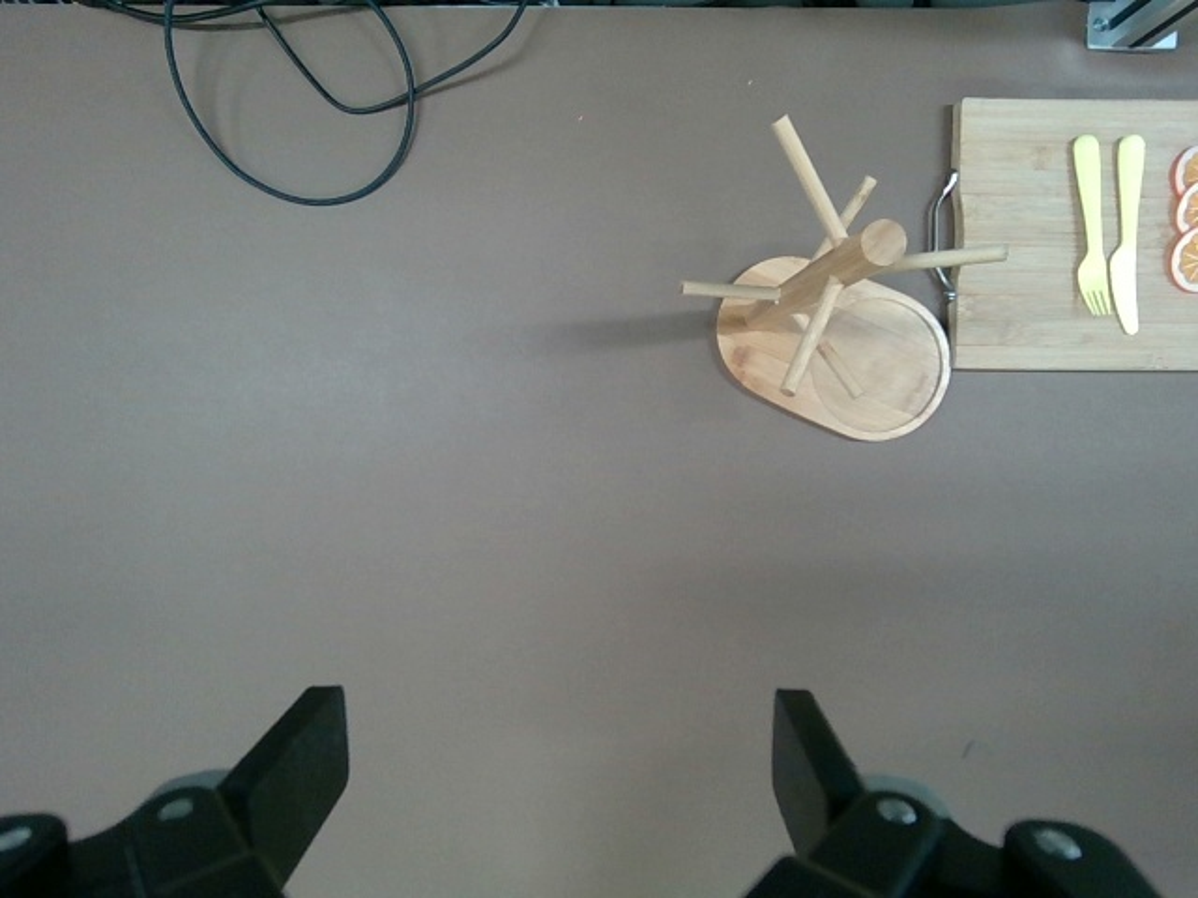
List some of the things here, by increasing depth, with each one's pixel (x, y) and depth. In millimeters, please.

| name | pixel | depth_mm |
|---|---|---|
| yellow knife | [1131, 150] | 634 |
| wooden cutting board | [1015, 188] | 640 |
| yellow fork | [1092, 277] | 642 |
| wooden mug rack | [837, 348] | 652 |

